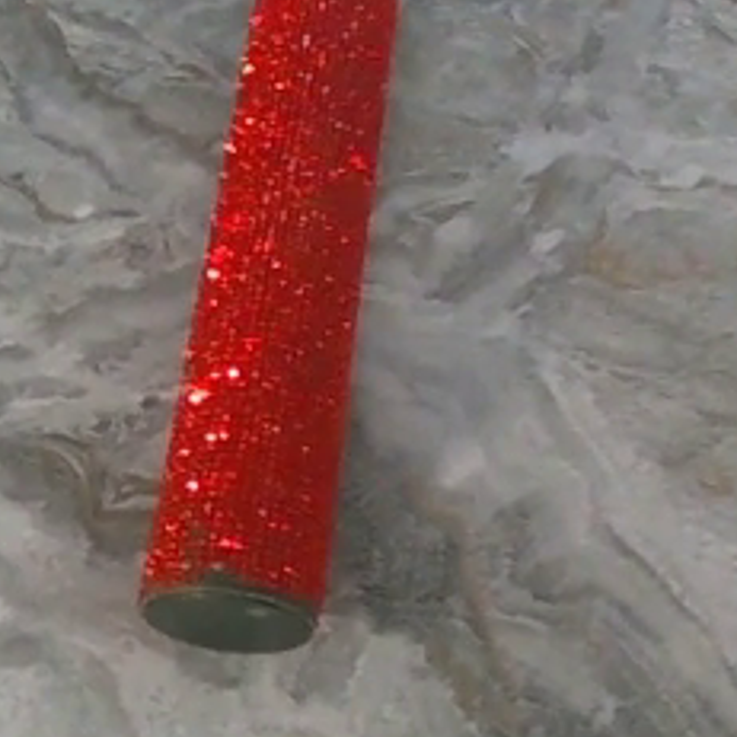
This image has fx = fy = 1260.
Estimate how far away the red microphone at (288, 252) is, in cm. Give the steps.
Real size ≈ 3.8 cm
Endpoints: (209, 240), (364, 264)
Size in the image = √((364 - 209)² + (264 - 240)²) = 157 px
Depth = focal length · real size / size in the image = 1260 · 3.8 / 157 = 30.5 cm
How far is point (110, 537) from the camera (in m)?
0.294
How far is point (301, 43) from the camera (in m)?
0.317
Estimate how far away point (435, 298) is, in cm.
33.5
